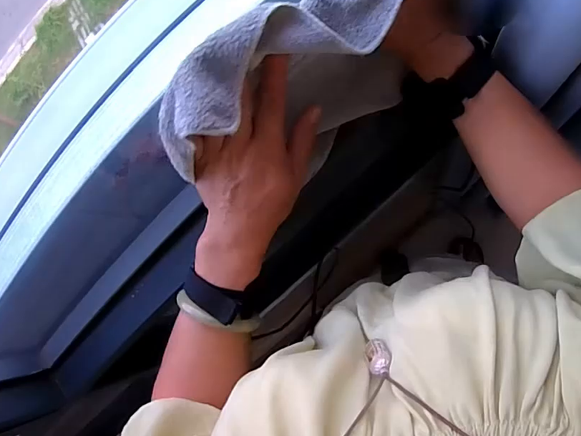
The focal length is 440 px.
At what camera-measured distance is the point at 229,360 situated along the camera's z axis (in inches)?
14.39

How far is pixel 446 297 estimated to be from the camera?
0.23 meters

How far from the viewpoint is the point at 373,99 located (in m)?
0.39

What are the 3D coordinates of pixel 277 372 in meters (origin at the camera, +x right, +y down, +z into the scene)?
(-0.009, 0.090, 0.246)

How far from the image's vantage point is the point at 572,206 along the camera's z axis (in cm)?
26.0

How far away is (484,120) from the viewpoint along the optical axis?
1.072ft

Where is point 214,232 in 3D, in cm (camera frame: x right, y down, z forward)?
(-6.1, 1.2, 34.9)

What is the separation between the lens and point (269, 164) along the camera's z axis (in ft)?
1.06

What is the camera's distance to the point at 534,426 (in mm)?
151

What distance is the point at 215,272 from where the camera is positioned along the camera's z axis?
13.94 inches

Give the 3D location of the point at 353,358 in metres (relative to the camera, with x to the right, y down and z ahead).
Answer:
(0.036, 0.087, 0.259)

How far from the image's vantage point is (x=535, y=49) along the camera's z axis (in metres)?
0.29

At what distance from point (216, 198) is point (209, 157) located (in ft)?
0.12
